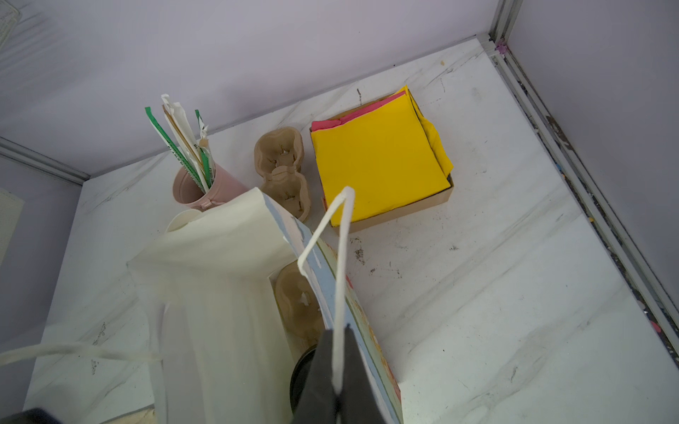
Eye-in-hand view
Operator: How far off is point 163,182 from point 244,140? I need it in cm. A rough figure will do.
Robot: 24cm
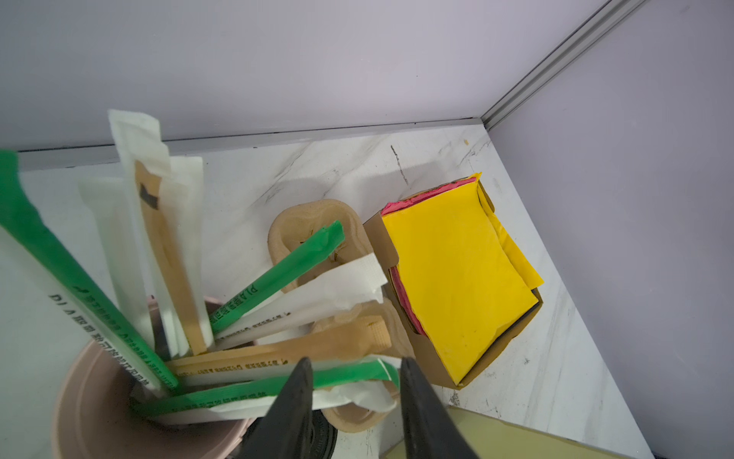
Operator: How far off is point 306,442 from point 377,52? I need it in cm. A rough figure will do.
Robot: 36cm
